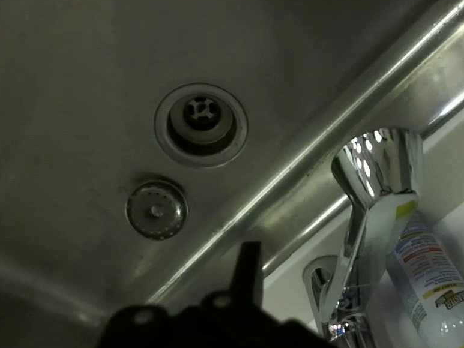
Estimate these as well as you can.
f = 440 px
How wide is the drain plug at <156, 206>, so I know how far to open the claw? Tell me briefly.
Edge to edge, the drain plug at <156, 206> spans 7.6 cm.
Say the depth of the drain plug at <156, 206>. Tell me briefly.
From where the picture was taken, the drain plug at <156, 206> is about 58.2 cm away.
